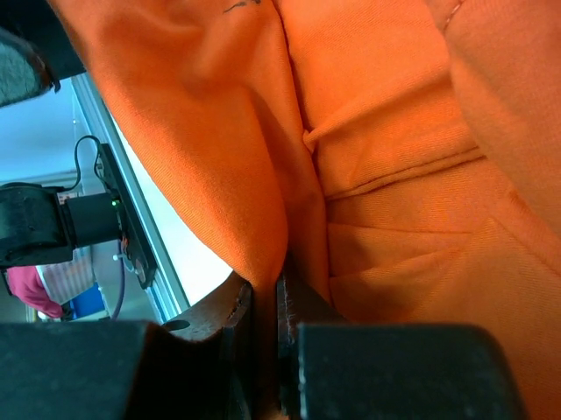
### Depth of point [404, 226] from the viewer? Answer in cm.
11.2 cm.

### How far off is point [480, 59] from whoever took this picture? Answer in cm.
7.4 cm or so.

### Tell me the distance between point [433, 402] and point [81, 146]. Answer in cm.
About 69.8 cm, straight-line.

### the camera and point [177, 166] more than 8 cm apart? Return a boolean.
true

